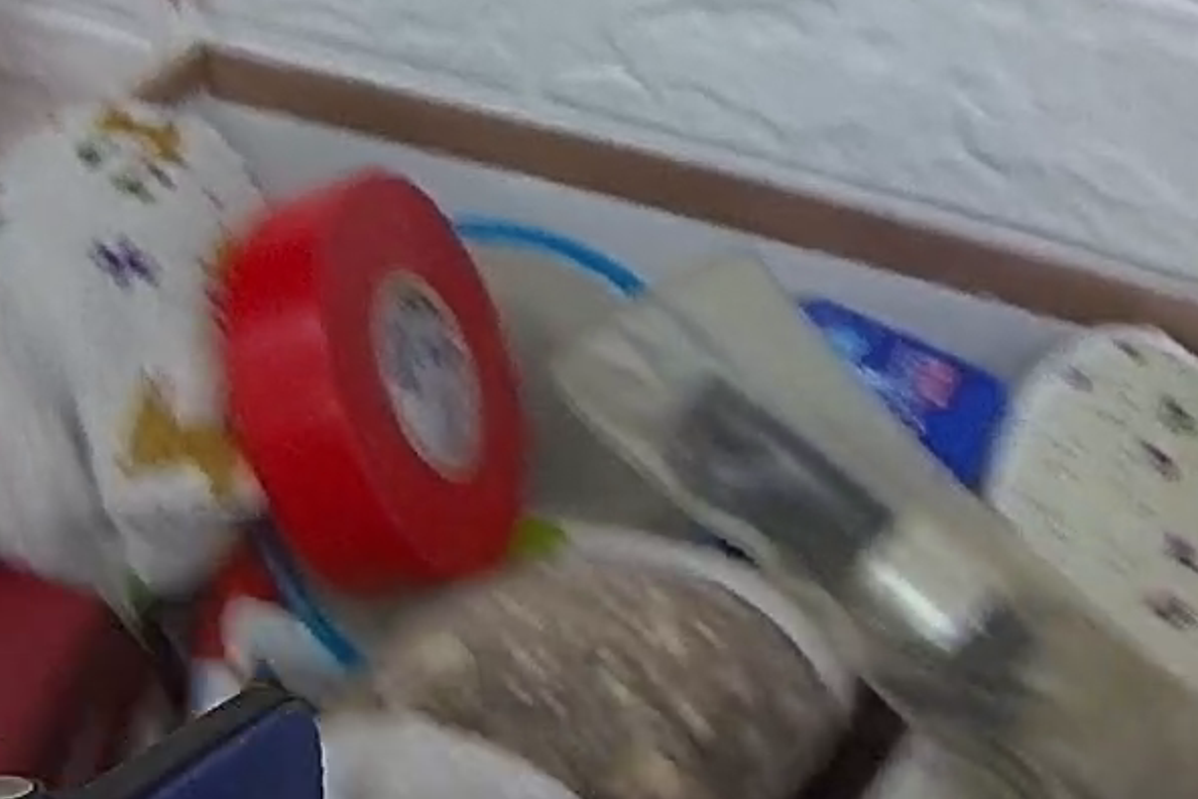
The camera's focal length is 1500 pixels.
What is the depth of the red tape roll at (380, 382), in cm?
24.9
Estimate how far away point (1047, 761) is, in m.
0.242
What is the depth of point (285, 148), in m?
0.388
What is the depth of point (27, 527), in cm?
22.0
